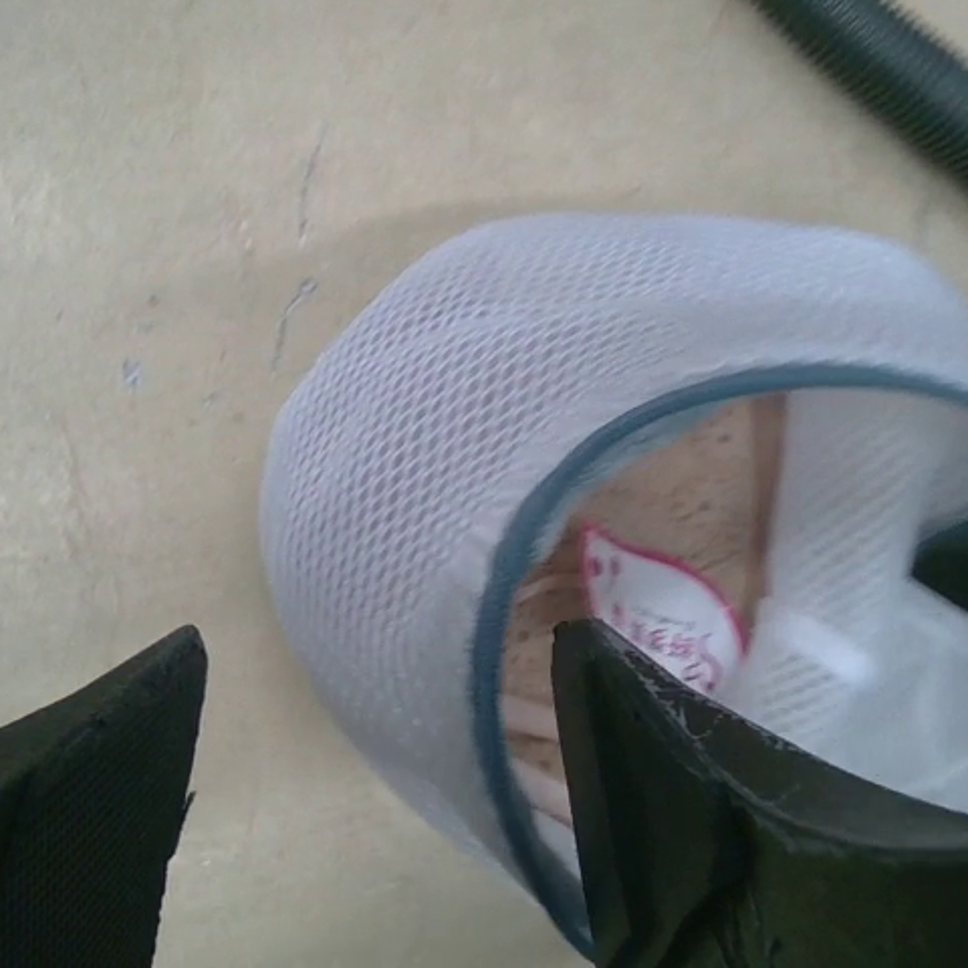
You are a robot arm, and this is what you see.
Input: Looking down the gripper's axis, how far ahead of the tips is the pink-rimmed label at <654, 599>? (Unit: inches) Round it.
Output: 2
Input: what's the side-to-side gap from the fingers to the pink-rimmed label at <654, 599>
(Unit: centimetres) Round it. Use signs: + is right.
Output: 6
